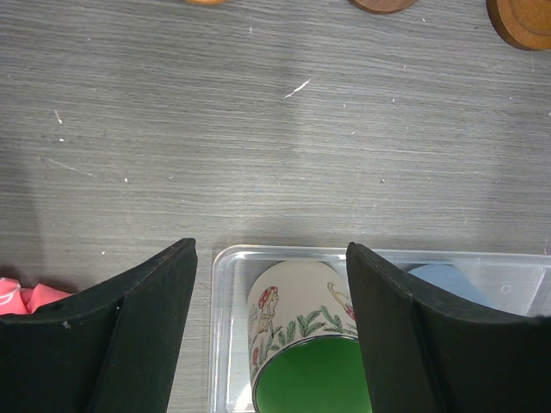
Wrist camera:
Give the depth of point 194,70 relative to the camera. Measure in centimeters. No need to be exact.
Around 26 cm.
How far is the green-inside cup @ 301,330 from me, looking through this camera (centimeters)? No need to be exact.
Around 23 cm.
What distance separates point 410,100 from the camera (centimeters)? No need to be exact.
Around 29 cm.
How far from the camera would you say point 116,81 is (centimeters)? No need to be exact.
Around 25 cm.
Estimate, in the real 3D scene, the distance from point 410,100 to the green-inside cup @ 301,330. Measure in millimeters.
Around 208 mm.
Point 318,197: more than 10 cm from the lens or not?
Yes.
